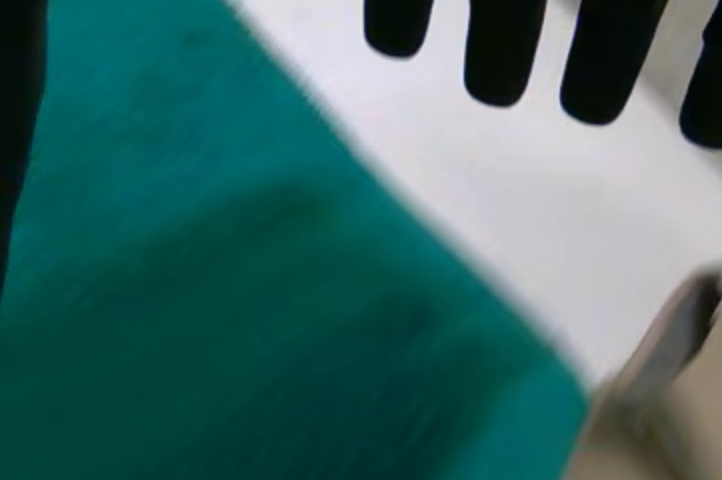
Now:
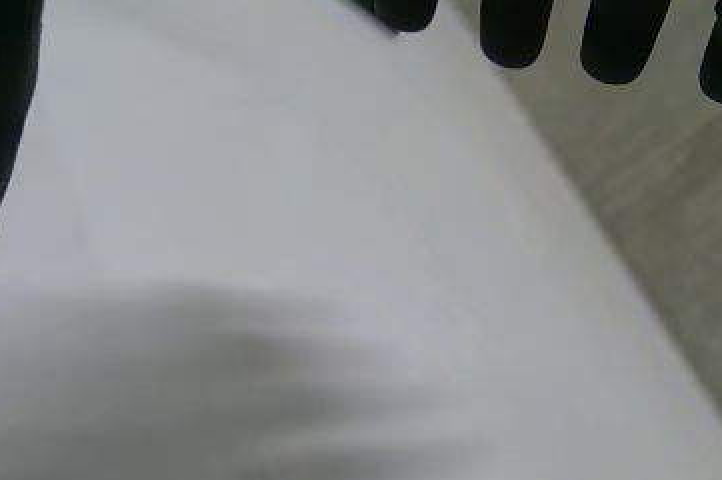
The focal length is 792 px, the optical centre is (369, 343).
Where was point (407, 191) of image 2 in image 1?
out of view
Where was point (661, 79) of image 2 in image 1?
out of view
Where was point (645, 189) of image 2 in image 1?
out of view
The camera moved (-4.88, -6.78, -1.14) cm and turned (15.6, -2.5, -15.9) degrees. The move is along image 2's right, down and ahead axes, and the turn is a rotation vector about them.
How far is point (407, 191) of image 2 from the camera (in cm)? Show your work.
In image 1: out of view, so can't triangulate
Depth ~ 41.1 cm
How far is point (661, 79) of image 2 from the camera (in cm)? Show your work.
In image 1: out of view, so can't triangulate
Depth ~ 67.1 cm
